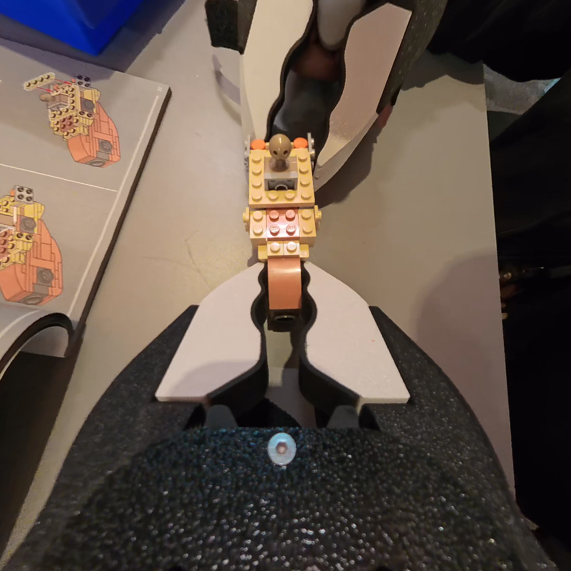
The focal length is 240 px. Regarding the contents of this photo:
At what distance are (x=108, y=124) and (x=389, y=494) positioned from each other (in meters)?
0.24

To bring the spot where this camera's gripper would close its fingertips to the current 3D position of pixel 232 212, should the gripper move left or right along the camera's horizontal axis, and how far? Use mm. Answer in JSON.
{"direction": "left", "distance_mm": 36}

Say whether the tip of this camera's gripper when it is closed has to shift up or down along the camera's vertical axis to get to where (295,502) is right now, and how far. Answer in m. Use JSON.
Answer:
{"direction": "down", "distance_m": 0.049}

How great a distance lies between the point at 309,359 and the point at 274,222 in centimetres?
7.2

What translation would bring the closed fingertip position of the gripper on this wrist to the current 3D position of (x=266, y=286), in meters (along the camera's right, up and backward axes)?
(-0.009, -0.011, 0.018)

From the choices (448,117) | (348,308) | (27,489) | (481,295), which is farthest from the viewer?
(448,117)

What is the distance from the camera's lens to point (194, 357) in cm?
7.3

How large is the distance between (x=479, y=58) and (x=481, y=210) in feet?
0.54

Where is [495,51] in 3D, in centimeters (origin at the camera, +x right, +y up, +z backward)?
(19.8, 22.0, -22.5)

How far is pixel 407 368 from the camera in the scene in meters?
0.07

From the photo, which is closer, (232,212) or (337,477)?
(337,477)

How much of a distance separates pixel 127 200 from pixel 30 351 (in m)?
0.10

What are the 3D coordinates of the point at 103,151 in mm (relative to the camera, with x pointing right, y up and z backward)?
(-120, 88, -159)

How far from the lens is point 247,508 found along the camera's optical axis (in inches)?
1.63

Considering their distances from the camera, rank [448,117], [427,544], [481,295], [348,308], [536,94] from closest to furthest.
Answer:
1. [427,544]
2. [348,308]
3. [481,295]
4. [448,117]
5. [536,94]

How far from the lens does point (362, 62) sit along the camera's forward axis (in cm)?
12.3

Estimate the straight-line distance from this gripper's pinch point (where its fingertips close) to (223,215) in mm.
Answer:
61

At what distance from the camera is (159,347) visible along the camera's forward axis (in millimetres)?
76

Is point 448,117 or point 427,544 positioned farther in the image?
point 448,117

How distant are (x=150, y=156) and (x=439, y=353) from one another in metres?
0.24

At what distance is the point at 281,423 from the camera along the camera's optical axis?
140 mm

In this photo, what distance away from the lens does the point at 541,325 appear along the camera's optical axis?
0.17 metres

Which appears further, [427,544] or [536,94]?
[536,94]

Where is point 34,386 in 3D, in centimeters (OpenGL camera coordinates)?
(-13.1, -5.3, -12.5)

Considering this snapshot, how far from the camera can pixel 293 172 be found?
11.4cm

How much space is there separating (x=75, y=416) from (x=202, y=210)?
0.448 feet

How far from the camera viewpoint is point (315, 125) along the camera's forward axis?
19.6 centimetres
